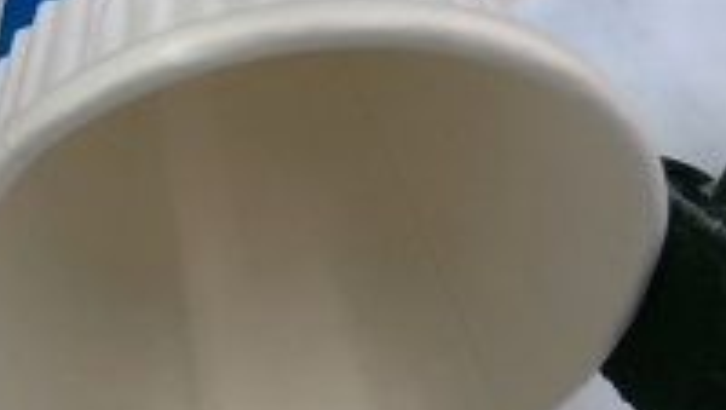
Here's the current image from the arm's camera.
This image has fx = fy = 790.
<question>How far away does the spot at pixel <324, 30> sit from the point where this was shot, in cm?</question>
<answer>About 6.7 centimeters</answer>
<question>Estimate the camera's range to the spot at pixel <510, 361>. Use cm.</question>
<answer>About 10.5 centimeters</answer>
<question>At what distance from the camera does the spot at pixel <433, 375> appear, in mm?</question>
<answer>About 110 millimeters</answer>
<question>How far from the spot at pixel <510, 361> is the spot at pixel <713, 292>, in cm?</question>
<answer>About 2.6 centimeters</answer>
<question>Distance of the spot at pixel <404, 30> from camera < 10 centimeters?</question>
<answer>Yes</answer>
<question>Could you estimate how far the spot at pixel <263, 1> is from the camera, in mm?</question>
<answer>About 67 millimeters</answer>
